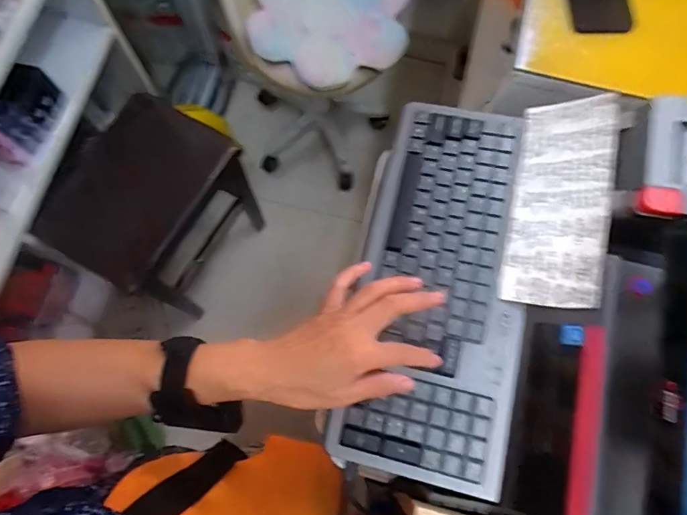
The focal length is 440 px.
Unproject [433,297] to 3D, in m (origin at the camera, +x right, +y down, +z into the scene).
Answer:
(0.080, 0.036, 0.398)

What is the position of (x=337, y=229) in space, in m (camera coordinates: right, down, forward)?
(-0.020, -0.088, 1.377)

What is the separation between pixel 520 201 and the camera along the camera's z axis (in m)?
0.471

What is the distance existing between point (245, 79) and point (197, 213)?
65.1cm

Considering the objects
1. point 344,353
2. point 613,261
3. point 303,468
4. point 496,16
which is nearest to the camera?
point 344,353

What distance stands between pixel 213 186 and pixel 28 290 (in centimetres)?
55.0

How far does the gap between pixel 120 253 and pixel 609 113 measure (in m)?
0.990

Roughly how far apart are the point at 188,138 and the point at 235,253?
0.510 m

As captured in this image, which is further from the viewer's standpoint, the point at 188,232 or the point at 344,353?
the point at 188,232

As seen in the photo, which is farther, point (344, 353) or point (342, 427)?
point (342, 427)

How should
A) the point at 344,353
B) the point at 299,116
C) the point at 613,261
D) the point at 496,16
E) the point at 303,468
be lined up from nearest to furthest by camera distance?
the point at 344,353, the point at 613,261, the point at 303,468, the point at 496,16, the point at 299,116

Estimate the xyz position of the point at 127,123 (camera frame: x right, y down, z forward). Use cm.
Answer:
(-46.6, -28.9, 94.8)

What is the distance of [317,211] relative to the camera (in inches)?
54.57

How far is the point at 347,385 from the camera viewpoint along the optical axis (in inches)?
14.15

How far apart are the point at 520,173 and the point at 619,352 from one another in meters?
0.202

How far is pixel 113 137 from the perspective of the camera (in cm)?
94.9

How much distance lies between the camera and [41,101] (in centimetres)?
85.4

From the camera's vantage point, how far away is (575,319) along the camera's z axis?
1.336ft

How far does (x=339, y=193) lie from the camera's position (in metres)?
1.376

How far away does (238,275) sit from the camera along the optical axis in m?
1.373

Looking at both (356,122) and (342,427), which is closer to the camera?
(342,427)

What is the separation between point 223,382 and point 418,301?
17.6cm

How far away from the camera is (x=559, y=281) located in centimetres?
42.5
